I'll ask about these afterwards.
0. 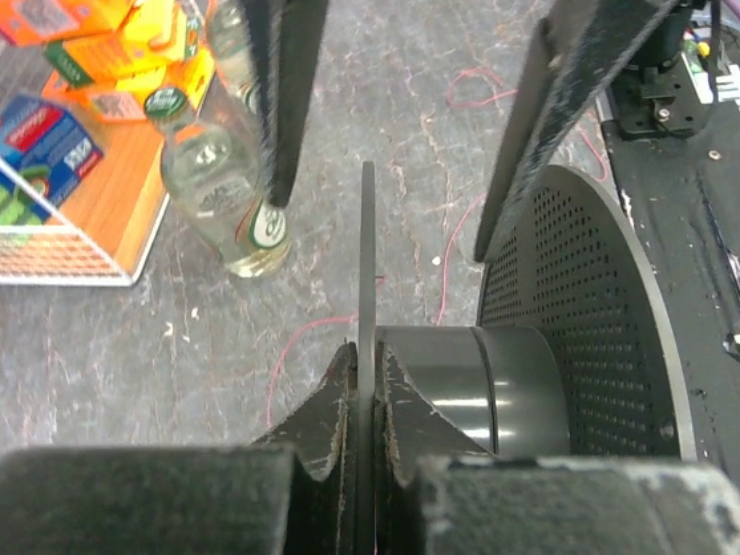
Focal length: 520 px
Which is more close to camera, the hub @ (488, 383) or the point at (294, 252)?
The hub @ (488, 383)
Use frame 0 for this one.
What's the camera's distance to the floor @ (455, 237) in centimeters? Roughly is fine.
Around 43 cm
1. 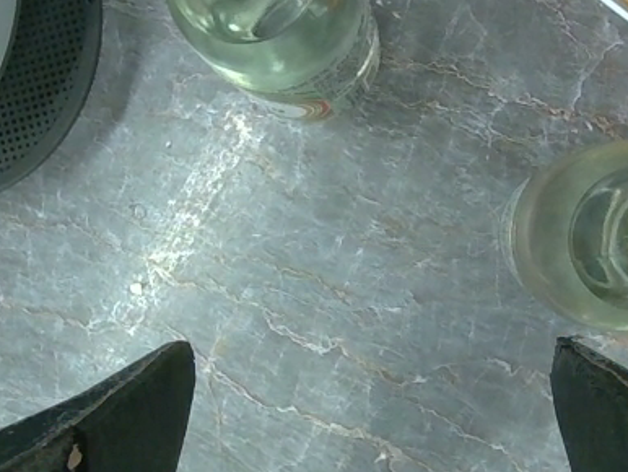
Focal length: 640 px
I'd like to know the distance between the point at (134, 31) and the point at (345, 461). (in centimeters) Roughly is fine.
Around 25 cm
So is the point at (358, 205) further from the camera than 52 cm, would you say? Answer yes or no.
No
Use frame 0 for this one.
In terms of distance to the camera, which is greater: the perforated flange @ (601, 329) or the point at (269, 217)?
The point at (269, 217)
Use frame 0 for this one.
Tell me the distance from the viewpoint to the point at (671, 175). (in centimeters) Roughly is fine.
Around 42 cm
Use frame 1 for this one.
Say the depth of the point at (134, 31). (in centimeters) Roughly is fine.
Around 35 cm
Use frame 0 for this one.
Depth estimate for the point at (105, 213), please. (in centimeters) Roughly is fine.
Around 49 cm
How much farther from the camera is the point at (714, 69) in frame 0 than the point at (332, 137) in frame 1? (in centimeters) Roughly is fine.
13 cm
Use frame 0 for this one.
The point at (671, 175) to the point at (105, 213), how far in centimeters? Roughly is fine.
Around 50 cm
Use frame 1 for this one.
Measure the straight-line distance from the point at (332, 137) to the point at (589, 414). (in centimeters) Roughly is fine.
Around 23 cm
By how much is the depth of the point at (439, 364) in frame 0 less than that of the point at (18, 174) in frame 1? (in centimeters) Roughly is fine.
19 cm
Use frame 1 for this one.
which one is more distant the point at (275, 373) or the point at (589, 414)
The point at (275, 373)
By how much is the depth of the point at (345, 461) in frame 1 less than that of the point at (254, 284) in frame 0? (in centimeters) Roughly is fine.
11 cm
